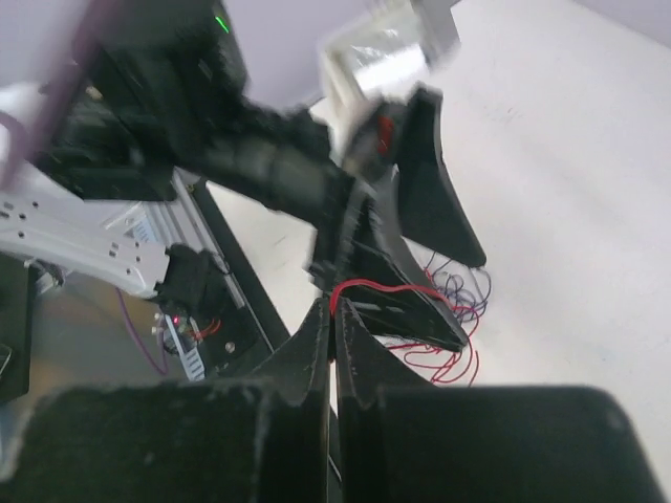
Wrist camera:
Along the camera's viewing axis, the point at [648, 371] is 18 in out.
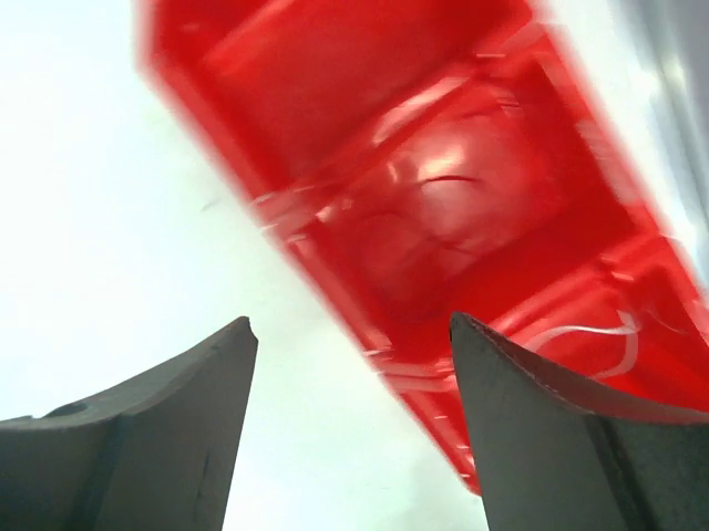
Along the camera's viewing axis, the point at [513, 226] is 11 in out.
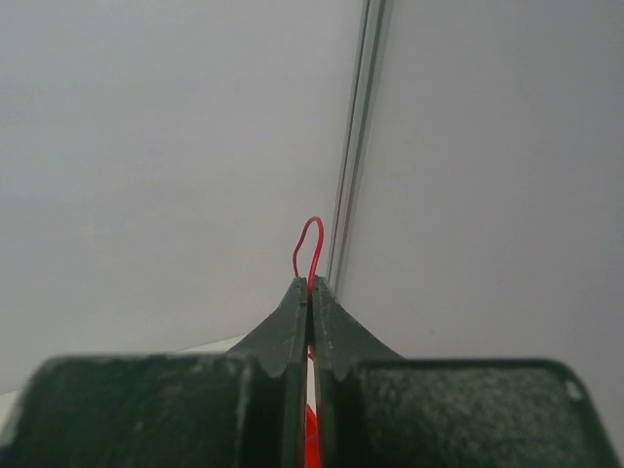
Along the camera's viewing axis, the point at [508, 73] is 15 in out.
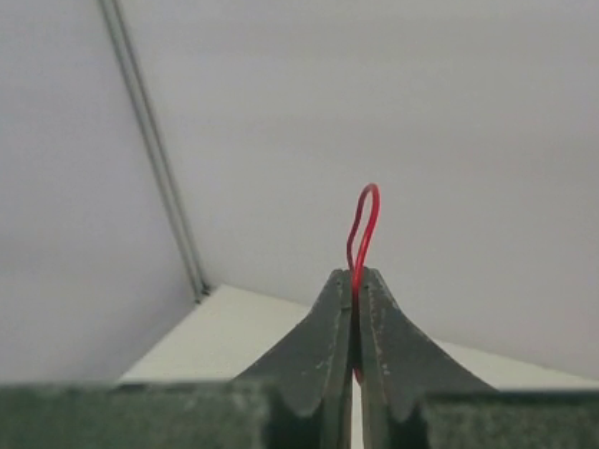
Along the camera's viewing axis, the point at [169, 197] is 46 in out.
